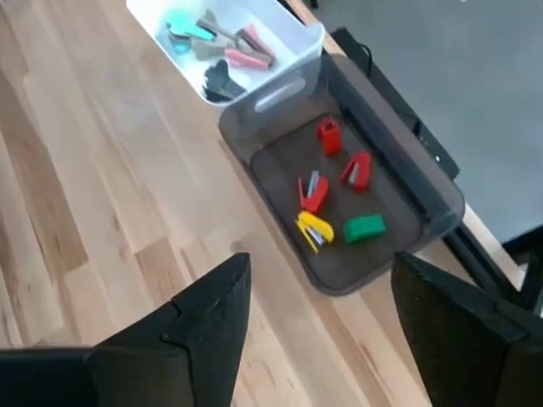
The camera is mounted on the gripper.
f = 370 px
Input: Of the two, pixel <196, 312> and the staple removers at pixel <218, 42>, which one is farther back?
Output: the staple removers at pixel <218, 42>
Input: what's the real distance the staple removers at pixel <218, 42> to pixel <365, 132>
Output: 21.0 centimetres
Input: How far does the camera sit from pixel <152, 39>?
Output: 48.1 centimetres
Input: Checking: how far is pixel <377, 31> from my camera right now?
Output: 148.1 centimetres
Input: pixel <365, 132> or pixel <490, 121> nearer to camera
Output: pixel <365, 132>
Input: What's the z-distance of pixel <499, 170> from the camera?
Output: 120.4 centimetres
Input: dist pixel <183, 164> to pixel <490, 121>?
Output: 125.9 centimetres
